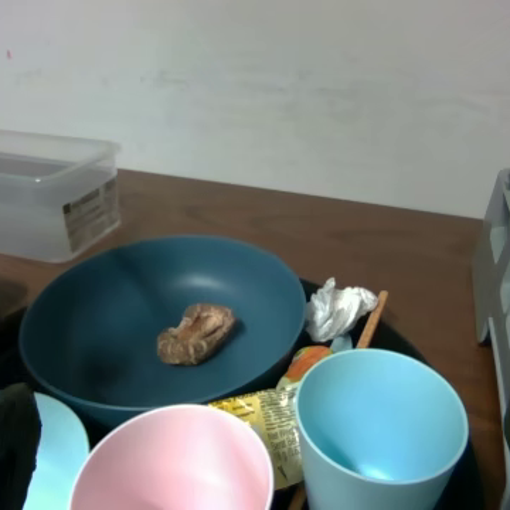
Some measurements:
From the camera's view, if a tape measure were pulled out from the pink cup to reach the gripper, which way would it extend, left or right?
right

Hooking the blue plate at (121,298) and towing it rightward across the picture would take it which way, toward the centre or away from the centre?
toward the centre

